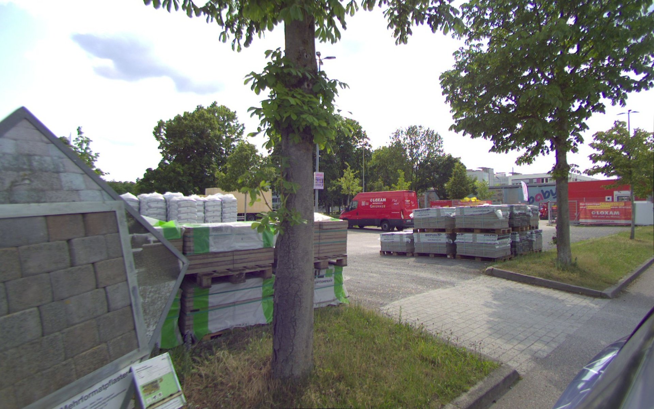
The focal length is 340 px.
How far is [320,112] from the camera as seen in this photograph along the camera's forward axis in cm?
254

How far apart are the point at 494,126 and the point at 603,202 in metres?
27.4

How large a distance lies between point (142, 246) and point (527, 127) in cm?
703

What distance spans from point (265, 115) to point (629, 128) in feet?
57.1

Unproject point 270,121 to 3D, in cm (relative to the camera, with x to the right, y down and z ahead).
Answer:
(-37, -55, 246)

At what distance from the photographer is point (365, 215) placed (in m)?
23.6

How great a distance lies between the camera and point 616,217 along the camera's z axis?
26608 mm

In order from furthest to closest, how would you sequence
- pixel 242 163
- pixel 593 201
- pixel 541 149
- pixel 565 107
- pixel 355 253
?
pixel 593 201 > pixel 242 163 > pixel 355 253 > pixel 541 149 > pixel 565 107

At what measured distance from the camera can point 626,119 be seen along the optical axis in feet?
44.4

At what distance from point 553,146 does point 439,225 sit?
131 inches

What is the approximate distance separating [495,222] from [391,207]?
1368cm

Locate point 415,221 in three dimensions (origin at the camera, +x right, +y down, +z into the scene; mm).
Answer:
(2709, 582, 9862)

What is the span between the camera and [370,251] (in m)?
11.7

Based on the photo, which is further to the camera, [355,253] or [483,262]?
[355,253]

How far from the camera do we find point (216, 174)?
69.8 feet

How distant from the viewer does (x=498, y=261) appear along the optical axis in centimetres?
805

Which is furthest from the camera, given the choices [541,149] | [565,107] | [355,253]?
[355,253]

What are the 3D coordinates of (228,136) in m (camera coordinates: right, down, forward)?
(-19.96, -12.99, 71.77)

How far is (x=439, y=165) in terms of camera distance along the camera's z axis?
63616 millimetres

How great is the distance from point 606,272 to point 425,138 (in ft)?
210

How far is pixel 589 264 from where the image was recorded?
729 centimetres

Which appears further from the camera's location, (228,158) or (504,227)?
(228,158)

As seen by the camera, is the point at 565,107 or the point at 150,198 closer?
the point at 565,107
